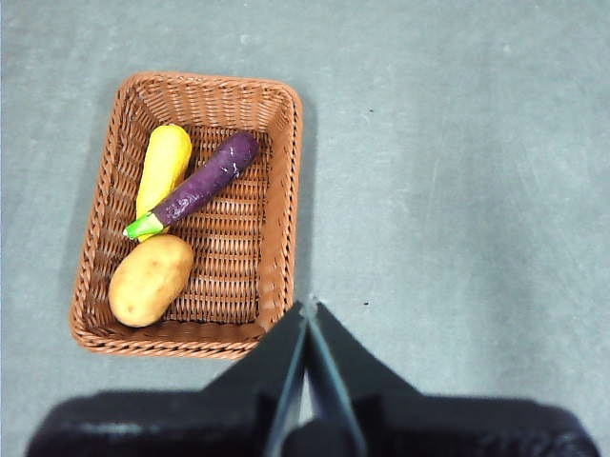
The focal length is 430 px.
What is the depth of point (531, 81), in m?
0.590
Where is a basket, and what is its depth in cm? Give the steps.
Pixel: (242, 237)
Edge pixels: (178, 355), (194, 74)
Span in pixels = sqrt((194 - 178)^2 + (355 - 74)^2) = 281 px
True span ≈ 29.1 cm
Distance from the camera = focal length * true span / span in pixels = 430 * 29.1 / 281 = 44.5 cm
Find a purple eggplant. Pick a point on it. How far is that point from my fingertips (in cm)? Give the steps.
Where the fingertips would meet: pixel (312, 309), depth ≈ 13.4 cm
Purple eggplant: pixel (238, 149), depth ≈ 45.2 cm
Ahead = object depth - fingertip depth = 45.2 - 13.4 = 31.8 cm
Right of the fingertips ≈ -7.8 cm
Down from the fingertips ≈ -10.7 cm
Distance = sqrt(ahead^2 + right^2 + down^2) = sqrt(31.8^2 + (-7.8)^2 + (-10.7)^2) = 34.4 cm
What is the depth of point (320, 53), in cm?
57.4
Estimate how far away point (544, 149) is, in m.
0.558
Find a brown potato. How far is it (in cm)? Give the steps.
Pixel: (151, 276)
Edge pixels: (125, 259), (174, 298)
Span in pixels = sqrt((174 - 125)^2 + (298 - 259)^2) = 63 px
True span ≈ 5.7 cm
Distance from the camera = focal length * true span / span in pixels = 430 * 5.7 / 63 = 38.9 cm
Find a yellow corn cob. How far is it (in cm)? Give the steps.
Pixel: (168, 152)
Edge pixels: (144, 168), (182, 177)
Span in pixels = sqrt((182 - 144)^2 + (177 - 168)^2) = 39 px
True span ≈ 3.8 cm
Distance from the camera = focal length * true span / span in pixels = 430 * 3.8 / 39 = 41.9 cm
